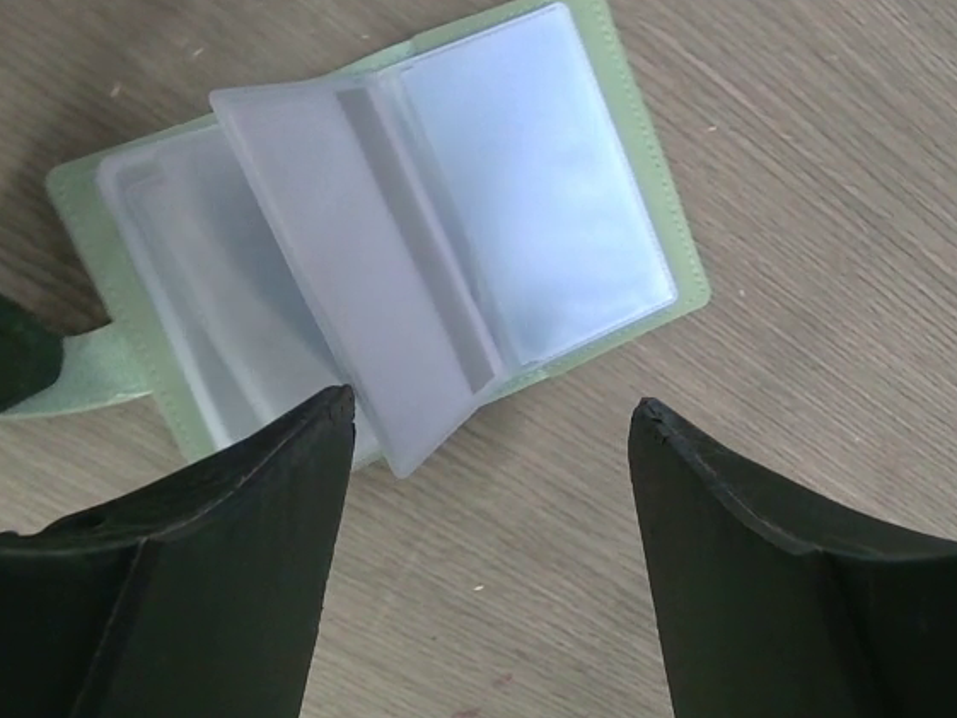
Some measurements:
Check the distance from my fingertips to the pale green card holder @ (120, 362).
0.105 metres
